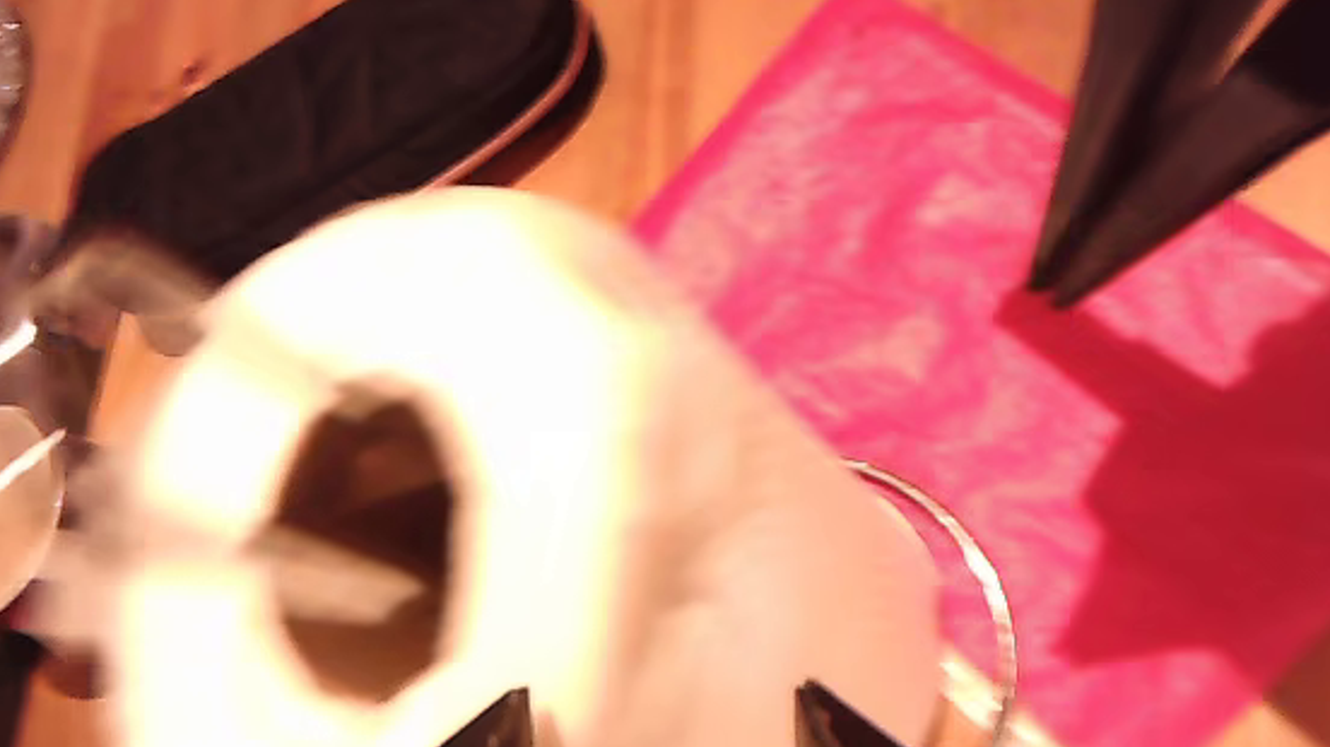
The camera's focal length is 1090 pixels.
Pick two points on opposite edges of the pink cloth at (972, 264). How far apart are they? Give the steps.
Real size ≈ 26.0 cm
Endpoints: (774, 63), (1327, 627)
Size in pixels = √((1327 - 774)² + (627 - 63)²) = 790 px
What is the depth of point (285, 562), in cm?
16.8
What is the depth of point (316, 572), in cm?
17.2
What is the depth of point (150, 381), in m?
0.486
